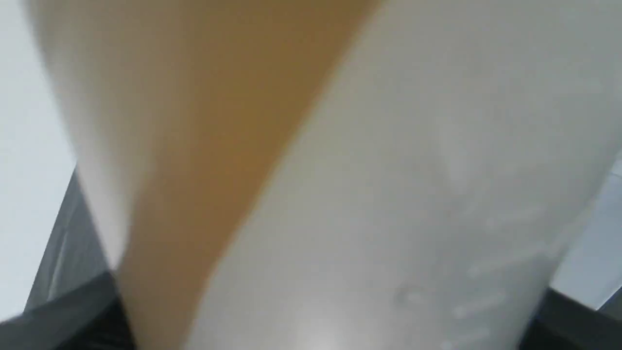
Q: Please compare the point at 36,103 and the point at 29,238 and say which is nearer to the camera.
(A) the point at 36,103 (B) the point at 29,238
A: A
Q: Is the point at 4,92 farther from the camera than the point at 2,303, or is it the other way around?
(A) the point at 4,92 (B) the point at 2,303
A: B
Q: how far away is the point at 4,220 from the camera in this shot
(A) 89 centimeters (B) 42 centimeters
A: B
